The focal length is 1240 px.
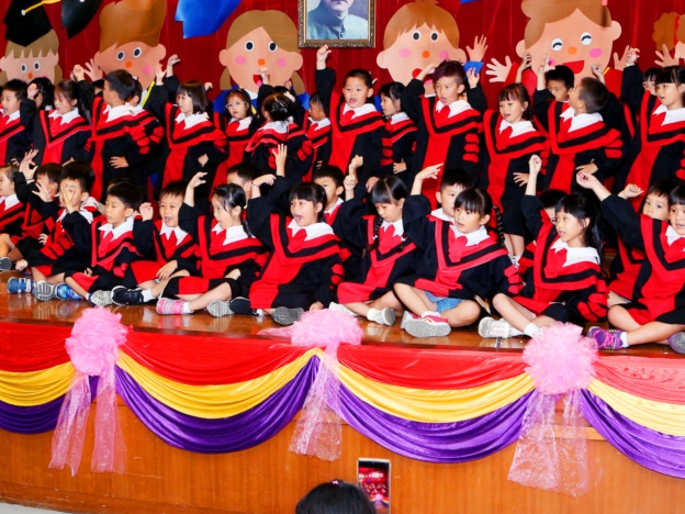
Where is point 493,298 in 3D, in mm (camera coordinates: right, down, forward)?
(647, 178, 5370)

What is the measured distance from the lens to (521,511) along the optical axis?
184 inches

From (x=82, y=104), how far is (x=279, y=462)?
14.0 feet

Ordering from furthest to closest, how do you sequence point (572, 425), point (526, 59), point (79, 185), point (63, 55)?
point (63, 55) > point (526, 59) > point (79, 185) > point (572, 425)

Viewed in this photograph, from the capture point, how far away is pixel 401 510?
484 centimetres

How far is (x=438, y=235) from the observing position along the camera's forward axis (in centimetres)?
565

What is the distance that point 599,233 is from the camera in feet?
20.8

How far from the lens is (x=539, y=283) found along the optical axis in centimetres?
543

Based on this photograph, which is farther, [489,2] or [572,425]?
[489,2]

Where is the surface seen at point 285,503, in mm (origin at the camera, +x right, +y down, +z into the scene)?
(-228, 992, 4967)

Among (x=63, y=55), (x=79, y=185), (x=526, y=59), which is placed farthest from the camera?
(x=63, y=55)

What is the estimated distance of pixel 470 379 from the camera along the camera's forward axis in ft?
15.1

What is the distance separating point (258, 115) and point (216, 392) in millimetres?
3648

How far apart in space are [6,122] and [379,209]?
3.74 m

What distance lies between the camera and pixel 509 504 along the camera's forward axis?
467cm

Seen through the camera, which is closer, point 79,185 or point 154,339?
point 154,339

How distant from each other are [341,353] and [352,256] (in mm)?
1518

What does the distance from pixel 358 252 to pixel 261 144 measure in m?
1.81

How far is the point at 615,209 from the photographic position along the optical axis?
5.69 meters

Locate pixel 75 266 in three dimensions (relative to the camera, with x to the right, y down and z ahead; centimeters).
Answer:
(-145, 5, 665)

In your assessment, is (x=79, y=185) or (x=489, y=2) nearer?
(x=79, y=185)

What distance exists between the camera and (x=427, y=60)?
27.6 ft

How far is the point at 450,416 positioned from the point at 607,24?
402cm
